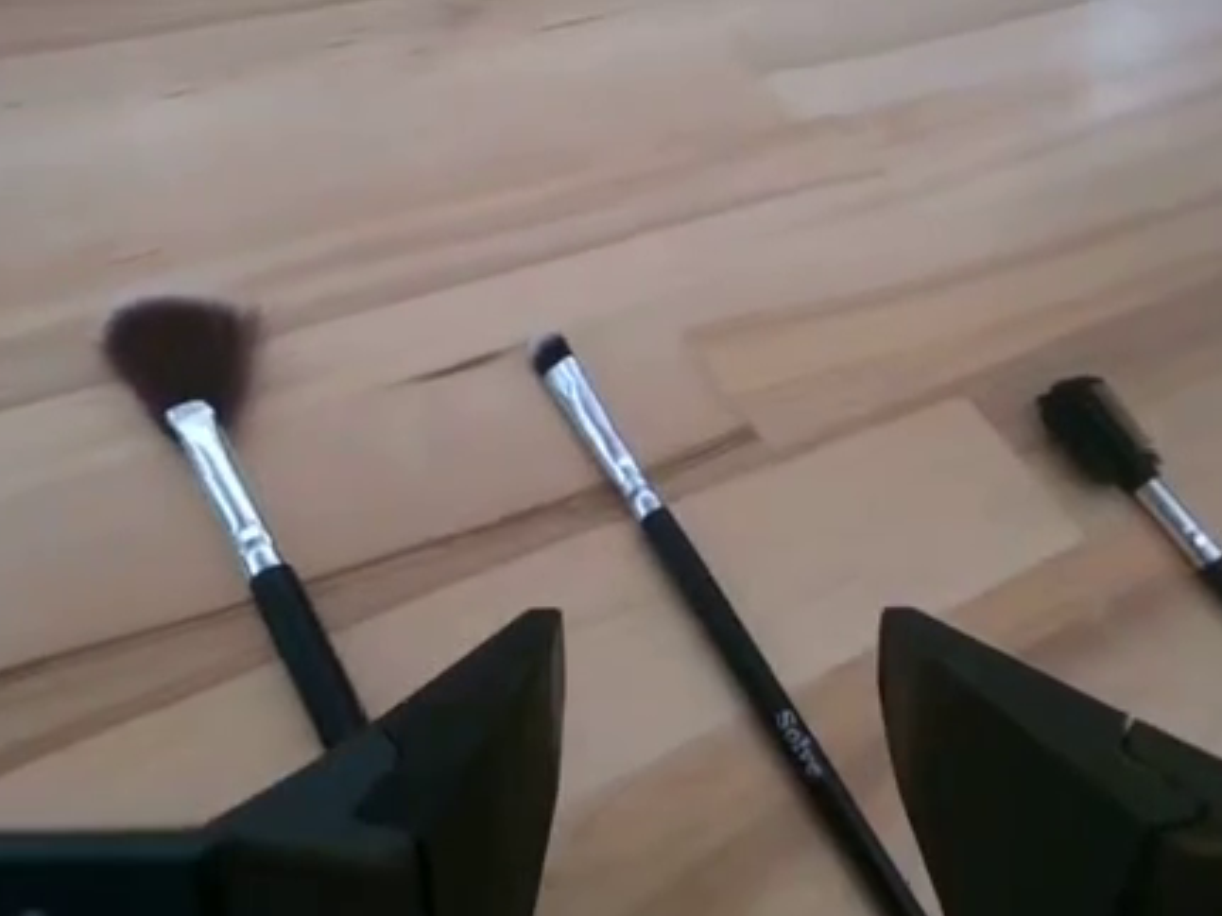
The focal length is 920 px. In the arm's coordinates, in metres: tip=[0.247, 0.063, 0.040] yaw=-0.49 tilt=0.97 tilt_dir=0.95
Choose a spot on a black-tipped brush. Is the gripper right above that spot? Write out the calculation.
Black-tipped brush: pixel (1161, 503)
Going straight down, the gripper lands at: (644, 793)
Gap right in the image: about 0.116 m
Gap up in the image: about 0.067 m
Image right, in the arm's axes = (cos(yaw), sin(yaw)) = (cos(-0.49), sin(-0.49)) = (0.882, -0.471)
Image up, in the arm's axes = (-sin(yaw), cos(yaw)) = (0.471, 0.882)
Move = gap right * image right + gap up * image up = 0.116 * (0.882, -0.471) + 0.067 * (0.471, 0.882) = (0.134, 0.004) m
New position = tip + move = (0.247, 0.063) + (0.134, 0.004) = (0.381, 0.067) m
Length of the move = sqrt(0.134^2 + 0.004^2) = 0.134 m
Lined up (within 0.02 m)? 0.134 >= 0.02, so no
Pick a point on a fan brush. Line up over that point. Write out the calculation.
Fan brush: pixel (182, 361)
Going straight down, the gripper lands at: (644, 793)
Gap right in the image: about -0.097 m
Gap up in the image: about 0.083 m
Image right, in the arm's axes = (cos(yaw), sin(yaw)) = (cos(-0.49), sin(-0.49)) = (0.882, -0.471)
Image up, in the arm's axes = (-sin(yaw), cos(yaw)) = (0.471, 0.882)
Move = gap right * image right + gap up * image up = -0.097 * (0.882, -0.471) + 0.083 * (0.471, 0.882) = (-0.046, 0.119) m
New position = tip + move = (0.247, 0.063) + (-0.046, 0.119) = (0.201, 0.182) m
Length of the move = sqrt((-0.046)^2 + 0.119^2) = 0.128 m
Lined up already (within 0.02 m)? 0.128 >= 0.02, so no
